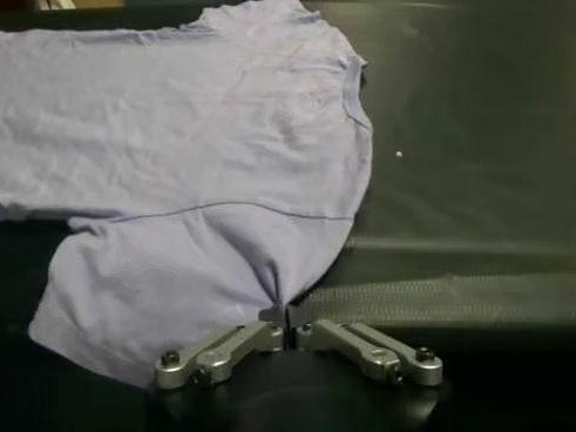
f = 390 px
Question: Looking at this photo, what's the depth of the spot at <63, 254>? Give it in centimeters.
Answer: roughly 26.2 centimeters

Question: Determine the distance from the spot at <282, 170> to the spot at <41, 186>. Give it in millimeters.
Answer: roughly 210 millimeters

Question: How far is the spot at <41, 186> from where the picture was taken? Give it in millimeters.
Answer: roughly 324 millimeters

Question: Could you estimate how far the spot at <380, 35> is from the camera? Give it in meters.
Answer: roughly 0.535 meters

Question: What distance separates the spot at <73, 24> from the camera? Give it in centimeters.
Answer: roughly 60.9 centimeters

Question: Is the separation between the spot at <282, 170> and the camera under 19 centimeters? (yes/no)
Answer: no

